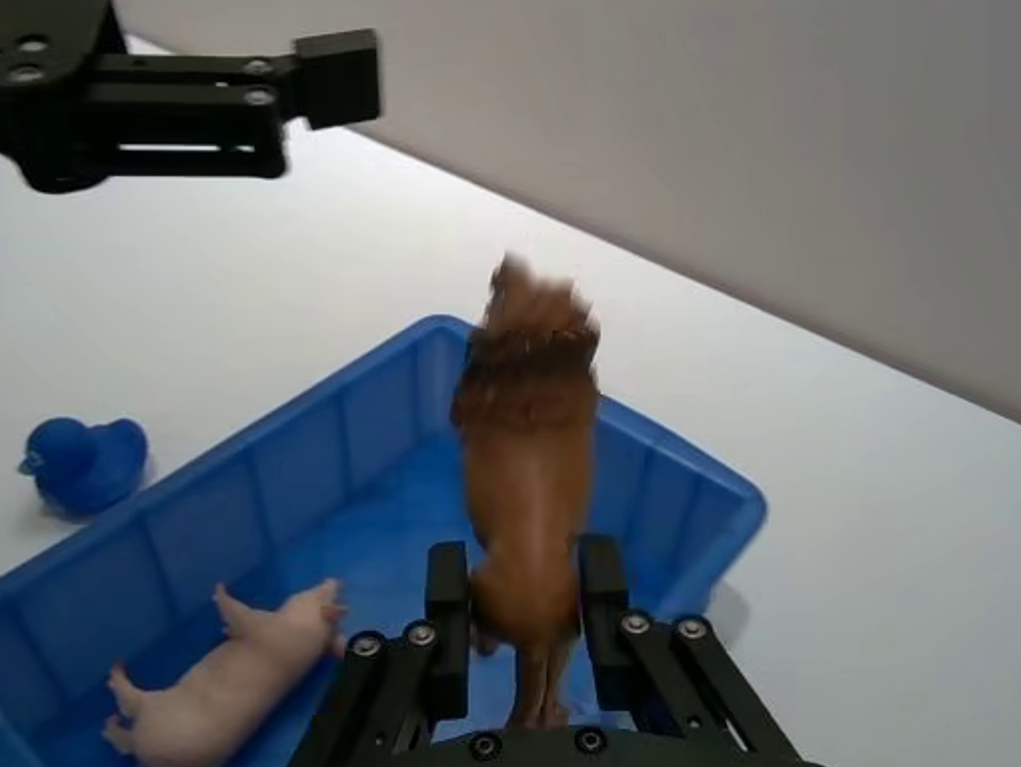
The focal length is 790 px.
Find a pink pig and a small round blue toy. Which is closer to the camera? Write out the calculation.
Pink pig: pixel (187, 731), depth ≈ 25.9 cm
Small round blue toy: pixel (85, 467), depth ≈ 35.3 cm
Depths: 25.9 < 35.3
Closer: pink pig
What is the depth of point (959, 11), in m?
0.38
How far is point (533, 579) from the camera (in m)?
0.16
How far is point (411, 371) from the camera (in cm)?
37.3
